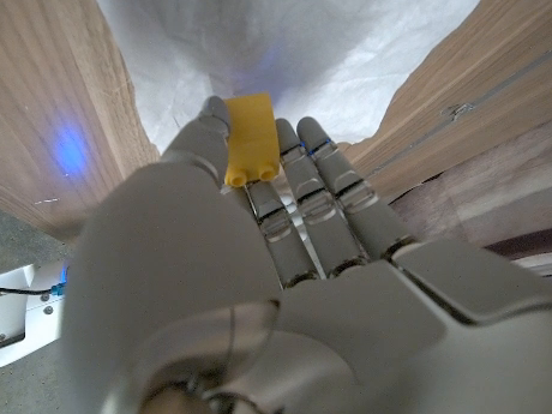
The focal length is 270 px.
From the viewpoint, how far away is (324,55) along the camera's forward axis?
0.169 m

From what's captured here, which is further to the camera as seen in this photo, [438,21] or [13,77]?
[438,21]

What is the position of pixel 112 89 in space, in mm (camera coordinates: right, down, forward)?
(-90, -59, 142)

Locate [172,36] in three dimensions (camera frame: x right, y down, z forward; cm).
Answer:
(-4.9, -7.4, 12.5)

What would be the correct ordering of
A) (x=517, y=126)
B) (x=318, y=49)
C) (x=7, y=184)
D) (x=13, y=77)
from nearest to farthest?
(x=13, y=77) < (x=318, y=49) < (x=7, y=184) < (x=517, y=126)

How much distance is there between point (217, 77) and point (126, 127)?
7.1 cm

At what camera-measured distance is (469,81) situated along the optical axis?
0.256 meters

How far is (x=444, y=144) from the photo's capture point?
0.423 m

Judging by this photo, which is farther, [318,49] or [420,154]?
[420,154]

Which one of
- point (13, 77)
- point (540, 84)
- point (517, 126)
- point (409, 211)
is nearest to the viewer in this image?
point (13, 77)

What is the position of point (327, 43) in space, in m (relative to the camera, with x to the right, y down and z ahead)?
(0.029, -0.087, 0.160)

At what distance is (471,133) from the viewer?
0.407 m

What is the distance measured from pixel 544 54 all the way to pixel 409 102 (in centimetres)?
11.1

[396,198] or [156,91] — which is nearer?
[156,91]

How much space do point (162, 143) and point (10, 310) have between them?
22.7cm

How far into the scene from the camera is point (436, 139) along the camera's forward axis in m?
0.389

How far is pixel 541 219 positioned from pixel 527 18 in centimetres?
41.7

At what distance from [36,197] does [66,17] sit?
0.186 metres

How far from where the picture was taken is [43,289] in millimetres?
255

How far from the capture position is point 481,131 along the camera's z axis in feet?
1.344

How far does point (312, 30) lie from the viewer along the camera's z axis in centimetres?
14.9

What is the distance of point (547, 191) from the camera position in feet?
1.544

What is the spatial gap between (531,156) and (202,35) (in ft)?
1.923
